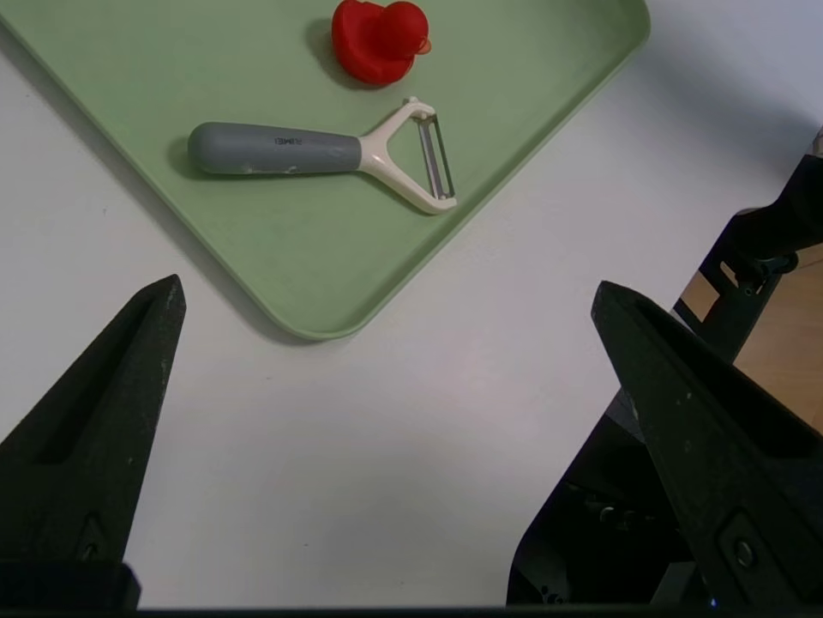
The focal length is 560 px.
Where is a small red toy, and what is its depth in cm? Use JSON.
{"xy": [378, 33], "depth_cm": 28.8}
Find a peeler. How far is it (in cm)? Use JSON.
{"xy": [233, 148], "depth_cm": 25.2}
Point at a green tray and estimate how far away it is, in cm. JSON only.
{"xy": [165, 65], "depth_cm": 27.1}
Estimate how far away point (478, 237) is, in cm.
31.9
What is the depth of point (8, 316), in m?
0.23
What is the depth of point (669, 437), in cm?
9.5
